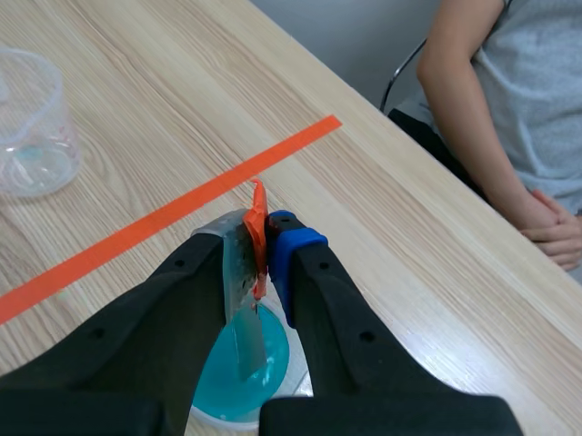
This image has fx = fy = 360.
Depth of the point at (265,77) from the viewer? I need it in cm. No need to be exact.
44

Depth of the point at (79,130) from the viewer? I need it in cm. No need to be exact.
35

Depth of the point at (525,35) from the viewer? I need it in cm. No need to be exact.
57

Depth of the point at (519,354) from the viewer? I need it in cm. No need to be exact.
33

Depth of the point at (550,214) from the viewer? I need it in cm. No need to be exact.
56

Depth of the point at (40,124) from the viewer? I need it in cm. No need to be exact.
24

